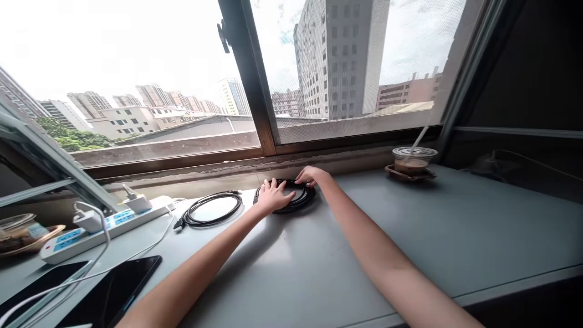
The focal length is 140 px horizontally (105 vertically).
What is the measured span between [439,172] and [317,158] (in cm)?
41.1

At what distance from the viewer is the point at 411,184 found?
44.0cm

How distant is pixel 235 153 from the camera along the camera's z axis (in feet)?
2.01

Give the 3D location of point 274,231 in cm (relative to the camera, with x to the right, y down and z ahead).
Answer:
(-3.5, 19.0, 30.8)

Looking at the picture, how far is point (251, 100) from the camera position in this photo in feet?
1.37

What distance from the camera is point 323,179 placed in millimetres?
316

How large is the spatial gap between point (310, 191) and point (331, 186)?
114mm

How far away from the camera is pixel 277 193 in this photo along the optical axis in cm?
35.9

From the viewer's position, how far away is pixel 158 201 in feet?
1.45

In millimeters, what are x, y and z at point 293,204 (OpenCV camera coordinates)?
(5, 130, 352)

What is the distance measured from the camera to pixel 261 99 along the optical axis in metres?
0.42

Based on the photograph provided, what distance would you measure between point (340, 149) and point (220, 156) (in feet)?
1.61

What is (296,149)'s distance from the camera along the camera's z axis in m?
0.54

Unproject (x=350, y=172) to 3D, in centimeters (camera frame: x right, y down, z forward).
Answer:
(23.3, 4.0, 55.9)

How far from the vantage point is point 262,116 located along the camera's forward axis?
445mm
